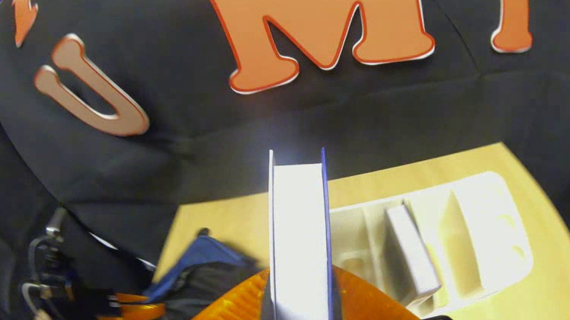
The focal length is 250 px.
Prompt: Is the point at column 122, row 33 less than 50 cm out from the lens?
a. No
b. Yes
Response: b.

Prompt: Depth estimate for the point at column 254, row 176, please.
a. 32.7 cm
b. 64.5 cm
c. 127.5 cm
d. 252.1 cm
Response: b.

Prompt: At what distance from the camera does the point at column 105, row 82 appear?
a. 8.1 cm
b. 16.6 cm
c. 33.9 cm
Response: c.

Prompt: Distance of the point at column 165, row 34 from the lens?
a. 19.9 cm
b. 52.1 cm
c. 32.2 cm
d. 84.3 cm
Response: c.

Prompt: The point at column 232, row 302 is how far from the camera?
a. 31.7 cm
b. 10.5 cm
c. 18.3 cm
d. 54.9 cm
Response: b.

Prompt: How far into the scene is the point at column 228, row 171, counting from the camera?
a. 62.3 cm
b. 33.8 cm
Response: a.

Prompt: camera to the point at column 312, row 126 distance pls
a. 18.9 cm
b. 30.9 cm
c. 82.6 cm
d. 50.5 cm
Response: d.

